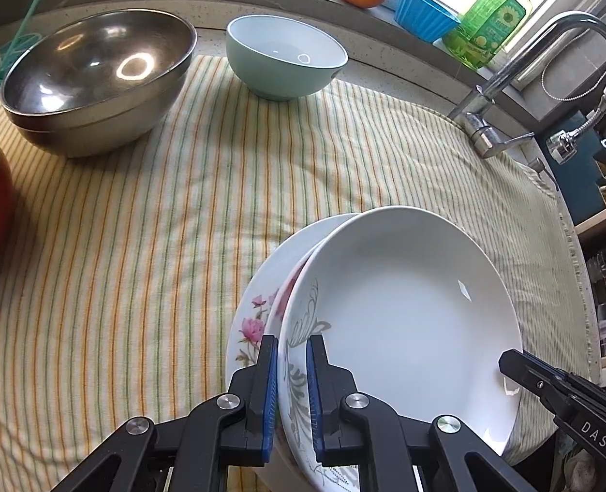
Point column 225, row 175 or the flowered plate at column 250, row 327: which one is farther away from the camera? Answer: Looks like point column 225, row 175.
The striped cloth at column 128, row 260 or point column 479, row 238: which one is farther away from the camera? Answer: Looks like point column 479, row 238.
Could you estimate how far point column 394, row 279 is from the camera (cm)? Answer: Estimated at 16 cm.
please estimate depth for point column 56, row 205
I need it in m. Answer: 0.15 m from the camera.
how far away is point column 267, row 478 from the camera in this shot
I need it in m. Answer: The depth is 0.11 m.
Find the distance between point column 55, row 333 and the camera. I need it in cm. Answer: It's 12 cm away.
